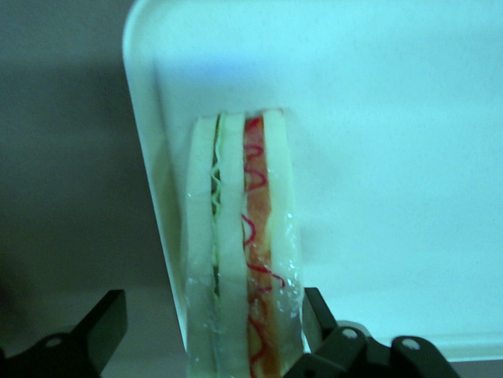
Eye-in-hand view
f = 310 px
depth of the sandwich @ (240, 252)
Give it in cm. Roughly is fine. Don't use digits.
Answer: thirteen centimetres
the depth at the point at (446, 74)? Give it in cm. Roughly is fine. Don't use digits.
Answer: sixteen centimetres
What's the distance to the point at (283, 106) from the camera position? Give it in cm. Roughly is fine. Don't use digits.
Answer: sixteen centimetres
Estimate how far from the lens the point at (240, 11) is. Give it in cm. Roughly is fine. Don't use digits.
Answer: fourteen centimetres
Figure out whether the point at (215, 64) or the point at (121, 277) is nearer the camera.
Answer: the point at (215, 64)
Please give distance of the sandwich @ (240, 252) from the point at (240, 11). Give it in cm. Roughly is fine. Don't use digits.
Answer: eleven centimetres
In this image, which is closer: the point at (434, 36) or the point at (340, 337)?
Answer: the point at (340, 337)
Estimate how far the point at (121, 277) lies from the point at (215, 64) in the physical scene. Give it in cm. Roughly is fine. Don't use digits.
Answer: sixteen centimetres
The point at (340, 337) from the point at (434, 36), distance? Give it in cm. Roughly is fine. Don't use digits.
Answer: fifteen centimetres
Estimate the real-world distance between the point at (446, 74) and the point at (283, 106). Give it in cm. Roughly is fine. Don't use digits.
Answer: nine centimetres
